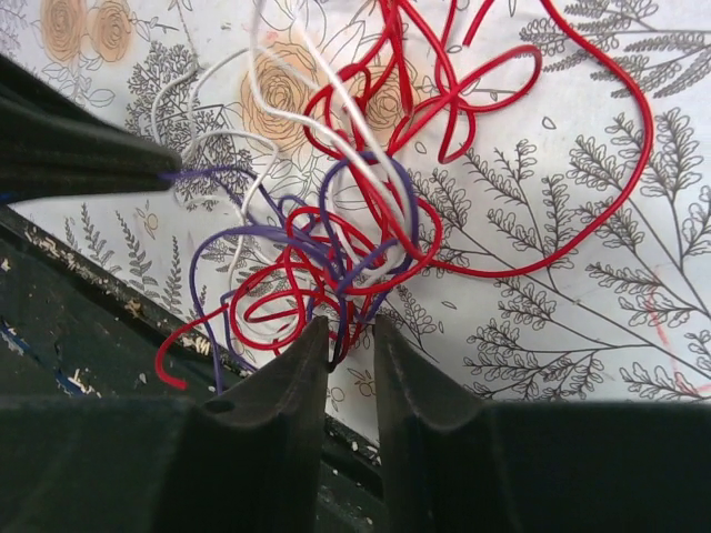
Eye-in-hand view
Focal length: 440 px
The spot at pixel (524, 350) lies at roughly 0.131 m from the camera.
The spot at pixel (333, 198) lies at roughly 0.156 m from the camera.
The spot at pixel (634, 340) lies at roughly 0.117 m from the camera.
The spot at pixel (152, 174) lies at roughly 0.138 m from the camera.
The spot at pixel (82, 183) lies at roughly 0.122 m from the camera.
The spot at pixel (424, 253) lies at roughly 0.142 m from the camera.
